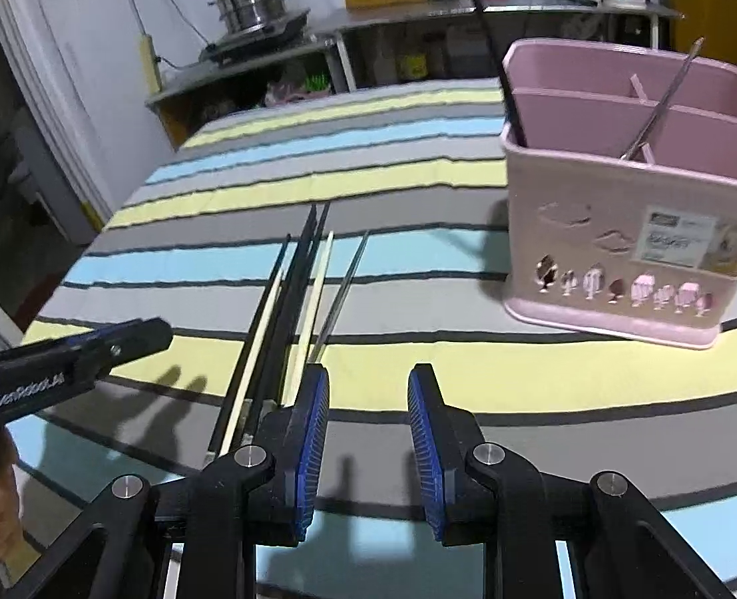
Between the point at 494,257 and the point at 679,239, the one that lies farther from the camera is the point at 494,257.
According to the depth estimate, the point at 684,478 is 14.0 cm from the camera.
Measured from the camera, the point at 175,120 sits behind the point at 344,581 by 118.1 cm.
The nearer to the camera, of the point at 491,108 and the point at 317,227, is the point at 317,227.
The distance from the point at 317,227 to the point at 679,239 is 27.2 cm.
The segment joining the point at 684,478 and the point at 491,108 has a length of 43.5 cm.
